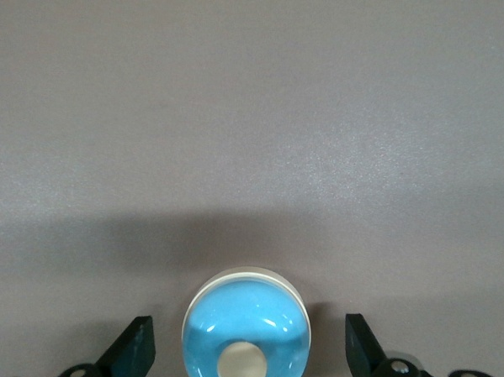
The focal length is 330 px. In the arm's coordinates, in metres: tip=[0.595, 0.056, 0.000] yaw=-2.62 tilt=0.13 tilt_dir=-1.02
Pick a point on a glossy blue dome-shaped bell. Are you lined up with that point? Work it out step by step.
Glossy blue dome-shaped bell: pixel (246, 333)
Going straight down, the gripper lands at: (249, 321)
Gap right in the image ≈ 0.000 m
Gap up in the image ≈ 0.004 m
Image right, in the arm's axes = (cos(yaw), sin(yaw)) = (cos(-2.62), sin(-2.62)) = (-0.867, -0.498)
Image up, in the arm's axes = (-sin(yaw), cos(yaw)) = (0.498, -0.867)
Move = gap right * image right + gap up * image up = 0.000 * (-0.867, -0.498) + 0.004 * (0.498, -0.867) = (0.002, -0.003) m
Target = tip + move = (0.595, 0.056) + (0.002, -0.003) = (0.597, 0.053) m
Distance to move = sqrt(0.002^2 + (-0.003)^2) = 0.004 m
Lined up (within 0.02 m)? 0.004 < 0.02, so yes
